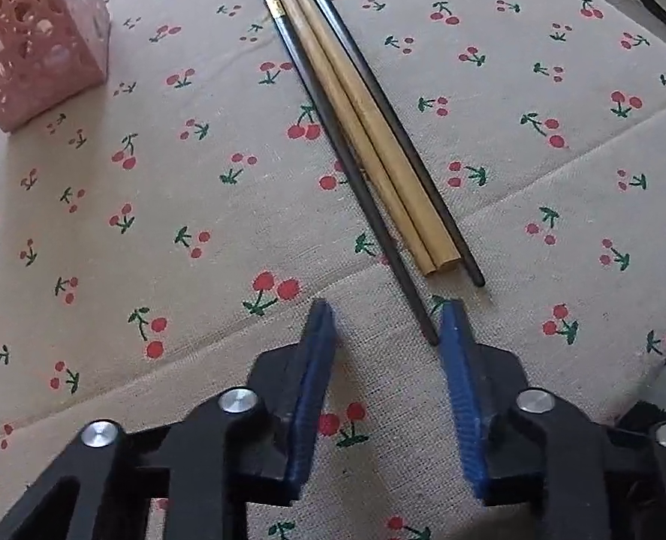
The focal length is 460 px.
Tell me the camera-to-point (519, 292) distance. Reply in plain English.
About 5.1 inches from the camera.
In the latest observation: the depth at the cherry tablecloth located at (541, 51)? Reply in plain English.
Roughly 6.6 inches from the viewpoint.
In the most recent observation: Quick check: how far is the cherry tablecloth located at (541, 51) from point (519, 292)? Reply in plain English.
It's about 4.4 inches.
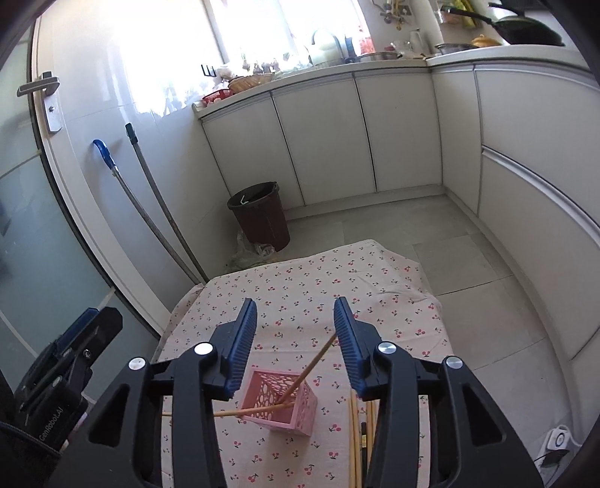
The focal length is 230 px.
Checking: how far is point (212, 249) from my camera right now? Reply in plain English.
It's roughly 40.9 inches from the lens.
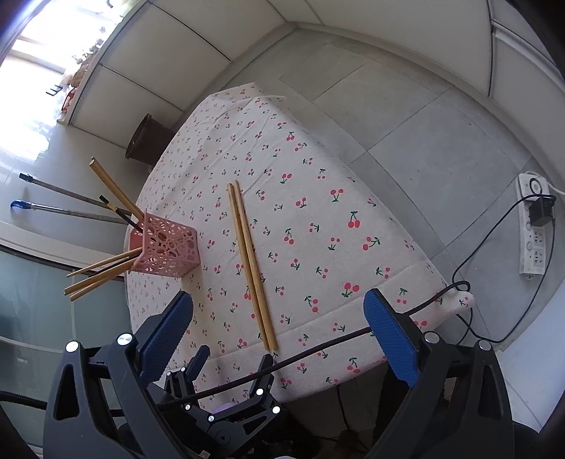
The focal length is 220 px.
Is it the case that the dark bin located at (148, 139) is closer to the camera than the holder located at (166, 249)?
No
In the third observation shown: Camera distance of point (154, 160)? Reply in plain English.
38.3 inches.
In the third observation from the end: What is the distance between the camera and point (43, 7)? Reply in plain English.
Estimated at 5.9 inches.
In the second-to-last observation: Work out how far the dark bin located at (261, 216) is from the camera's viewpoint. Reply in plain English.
40.6 inches.
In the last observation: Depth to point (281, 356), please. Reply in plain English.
Somewhere near 8.5 inches.
